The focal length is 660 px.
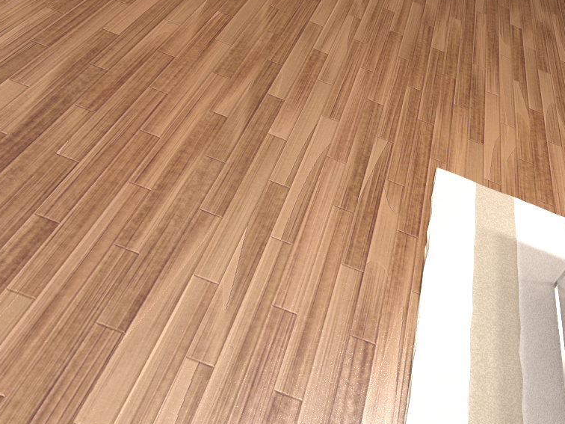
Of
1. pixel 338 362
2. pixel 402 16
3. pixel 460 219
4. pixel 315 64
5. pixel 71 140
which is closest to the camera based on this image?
pixel 338 362

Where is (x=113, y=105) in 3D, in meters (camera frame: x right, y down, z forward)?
(-0.64, -0.41, 2.55)

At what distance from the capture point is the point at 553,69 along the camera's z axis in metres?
4.05

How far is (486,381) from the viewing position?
202 centimetres

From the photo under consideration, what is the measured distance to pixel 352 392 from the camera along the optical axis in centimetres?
188

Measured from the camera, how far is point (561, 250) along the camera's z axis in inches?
104

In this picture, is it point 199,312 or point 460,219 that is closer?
point 199,312

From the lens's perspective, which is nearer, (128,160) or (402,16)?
(128,160)

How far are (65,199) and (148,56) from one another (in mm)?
978

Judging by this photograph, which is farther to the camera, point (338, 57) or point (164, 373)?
point (338, 57)

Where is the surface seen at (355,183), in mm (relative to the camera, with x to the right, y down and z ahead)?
(288, -112, 2607)

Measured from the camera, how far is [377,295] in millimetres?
2183

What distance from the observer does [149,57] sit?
2870 mm

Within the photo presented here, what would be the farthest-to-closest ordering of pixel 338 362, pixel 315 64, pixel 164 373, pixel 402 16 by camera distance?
pixel 402 16 → pixel 315 64 → pixel 338 362 → pixel 164 373

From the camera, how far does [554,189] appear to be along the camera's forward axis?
2.99m

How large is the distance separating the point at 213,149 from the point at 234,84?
496 millimetres

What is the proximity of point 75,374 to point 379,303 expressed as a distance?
96cm

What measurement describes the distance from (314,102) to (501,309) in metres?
1.25

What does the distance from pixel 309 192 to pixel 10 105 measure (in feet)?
3.63

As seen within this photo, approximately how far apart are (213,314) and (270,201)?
1.89ft

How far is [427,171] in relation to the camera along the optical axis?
9.22ft

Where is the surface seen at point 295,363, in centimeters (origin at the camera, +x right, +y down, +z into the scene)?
(4, 43, 190)

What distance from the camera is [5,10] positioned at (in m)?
2.83
